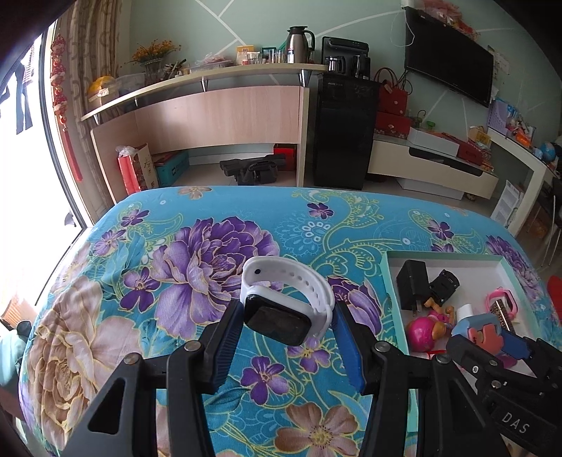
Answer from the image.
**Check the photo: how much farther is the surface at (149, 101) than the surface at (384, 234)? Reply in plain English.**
Around 32.8 inches, I think.

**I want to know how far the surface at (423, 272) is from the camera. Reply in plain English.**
8.9 inches, roughly.

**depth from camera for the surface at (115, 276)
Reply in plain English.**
I'd say 9.6 inches.

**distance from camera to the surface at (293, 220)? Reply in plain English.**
Roughly 13.8 inches from the viewpoint.

